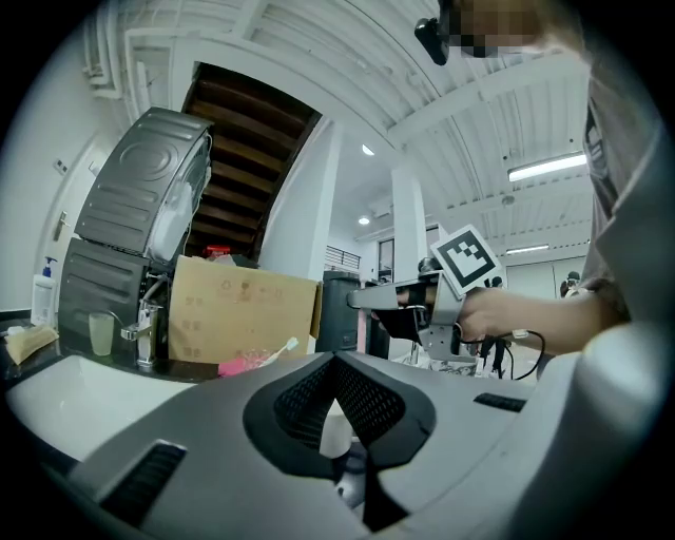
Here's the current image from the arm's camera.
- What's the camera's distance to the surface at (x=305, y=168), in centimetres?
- about 142.2 centimetres
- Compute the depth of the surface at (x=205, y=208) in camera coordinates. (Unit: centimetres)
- about 150.8 centimetres
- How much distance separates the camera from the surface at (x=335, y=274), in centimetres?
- about 113.2 centimetres
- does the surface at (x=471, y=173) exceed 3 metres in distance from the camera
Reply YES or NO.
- NO
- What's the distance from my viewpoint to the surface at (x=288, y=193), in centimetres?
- about 169.4 centimetres
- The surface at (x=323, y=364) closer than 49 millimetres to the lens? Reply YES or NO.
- NO
